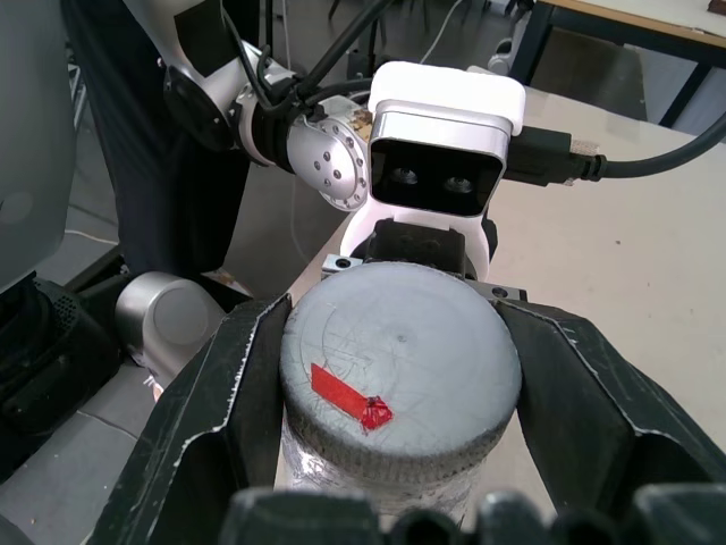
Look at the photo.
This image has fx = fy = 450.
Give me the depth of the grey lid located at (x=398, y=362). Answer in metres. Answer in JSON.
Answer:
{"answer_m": 0.083}
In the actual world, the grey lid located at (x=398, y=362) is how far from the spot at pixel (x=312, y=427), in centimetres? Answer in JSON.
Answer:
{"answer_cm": 1.9}
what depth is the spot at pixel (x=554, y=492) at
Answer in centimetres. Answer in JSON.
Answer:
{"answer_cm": 7.7}
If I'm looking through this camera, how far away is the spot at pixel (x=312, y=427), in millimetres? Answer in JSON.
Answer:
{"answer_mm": 76}
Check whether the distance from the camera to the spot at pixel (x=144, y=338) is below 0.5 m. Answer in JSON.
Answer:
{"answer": true}
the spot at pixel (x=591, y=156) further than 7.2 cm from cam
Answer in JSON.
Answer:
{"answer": true}
